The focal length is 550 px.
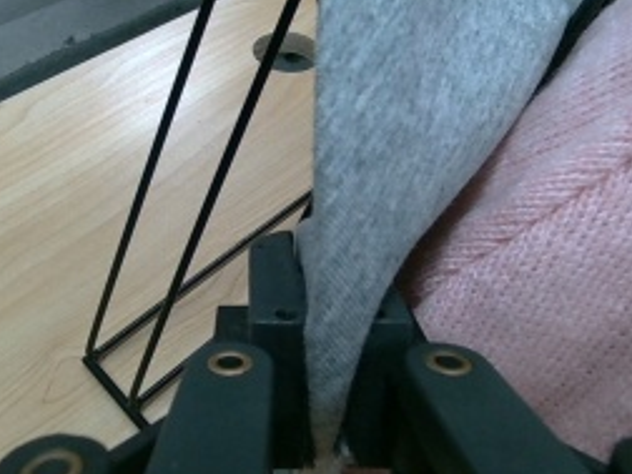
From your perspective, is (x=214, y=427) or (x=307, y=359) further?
(x=307, y=359)

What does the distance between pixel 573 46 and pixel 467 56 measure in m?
0.020

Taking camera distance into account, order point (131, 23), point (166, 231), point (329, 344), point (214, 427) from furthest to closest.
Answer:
point (131, 23)
point (166, 231)
point (329, 344)
point (214, 427)

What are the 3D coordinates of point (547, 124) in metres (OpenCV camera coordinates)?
(0.036, -0.018, 0.092)

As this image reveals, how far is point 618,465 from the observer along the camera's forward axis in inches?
2.33

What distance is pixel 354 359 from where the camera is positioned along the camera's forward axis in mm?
81

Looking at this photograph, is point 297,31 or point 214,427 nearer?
point 214,427

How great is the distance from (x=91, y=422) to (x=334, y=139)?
0.189 m

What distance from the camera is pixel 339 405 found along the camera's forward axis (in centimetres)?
8.2

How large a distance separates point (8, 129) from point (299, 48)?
20.8 cm

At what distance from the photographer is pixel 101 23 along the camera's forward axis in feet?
4.528

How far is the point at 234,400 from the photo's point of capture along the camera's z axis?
0.063 meters

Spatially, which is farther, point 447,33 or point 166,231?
point 166,231

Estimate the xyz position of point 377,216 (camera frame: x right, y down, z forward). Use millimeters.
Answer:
(9, -3, 80)

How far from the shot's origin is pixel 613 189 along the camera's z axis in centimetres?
8.9

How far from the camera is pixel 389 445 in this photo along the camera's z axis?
0.261ft

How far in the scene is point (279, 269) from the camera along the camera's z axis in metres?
0.097

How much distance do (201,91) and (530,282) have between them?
0.300m

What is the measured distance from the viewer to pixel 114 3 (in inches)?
56.94

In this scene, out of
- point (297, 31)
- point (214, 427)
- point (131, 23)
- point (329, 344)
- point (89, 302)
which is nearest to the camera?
point (214, 427)

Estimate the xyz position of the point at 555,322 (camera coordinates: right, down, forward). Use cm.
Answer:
(3.9, 1.4, 9.4)

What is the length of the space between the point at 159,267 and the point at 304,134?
0.129 m
